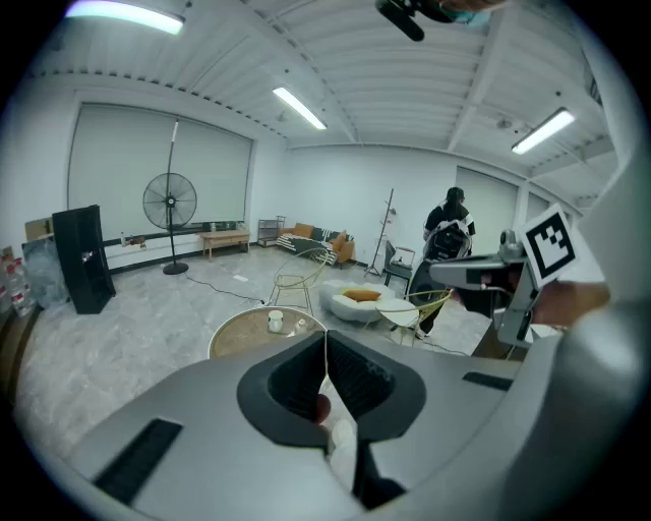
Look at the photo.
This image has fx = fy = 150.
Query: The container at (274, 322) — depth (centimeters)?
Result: 71.2
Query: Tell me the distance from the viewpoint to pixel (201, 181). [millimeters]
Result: 2306
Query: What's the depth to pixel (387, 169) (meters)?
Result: 2.896
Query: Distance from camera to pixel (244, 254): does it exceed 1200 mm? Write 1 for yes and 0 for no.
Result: 1
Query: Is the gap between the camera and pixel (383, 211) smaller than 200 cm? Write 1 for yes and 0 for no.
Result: 0
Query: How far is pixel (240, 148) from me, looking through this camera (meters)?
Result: 2.748
